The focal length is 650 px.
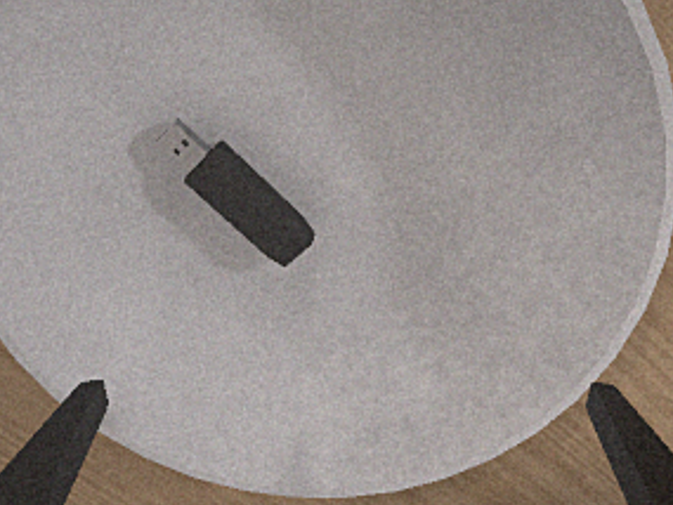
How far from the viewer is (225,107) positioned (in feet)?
0.587

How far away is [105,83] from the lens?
0.170 metres

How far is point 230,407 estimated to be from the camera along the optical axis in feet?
0.662

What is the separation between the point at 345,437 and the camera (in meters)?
0.199

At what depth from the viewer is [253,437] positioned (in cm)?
19.9

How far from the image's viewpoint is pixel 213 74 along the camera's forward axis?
0.574 feet

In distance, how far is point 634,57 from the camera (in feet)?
0.443

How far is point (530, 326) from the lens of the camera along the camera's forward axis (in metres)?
0.183
